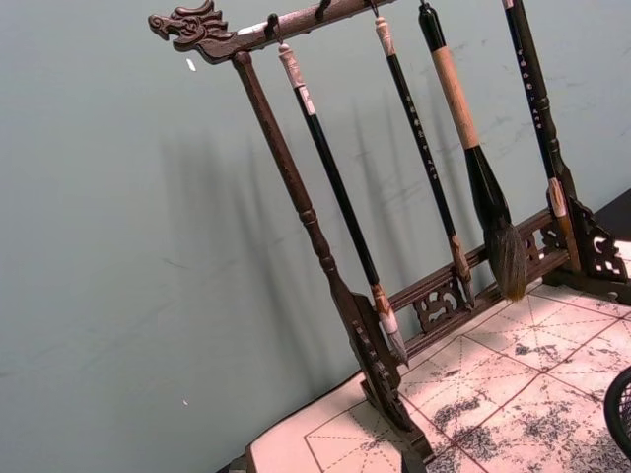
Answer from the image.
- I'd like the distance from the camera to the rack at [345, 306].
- Estimated at 279 mm.
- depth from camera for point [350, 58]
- It's about 384 mm away.
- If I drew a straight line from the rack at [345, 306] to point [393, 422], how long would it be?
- roughly 91 mm
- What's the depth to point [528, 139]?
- Roughly 462 mm.
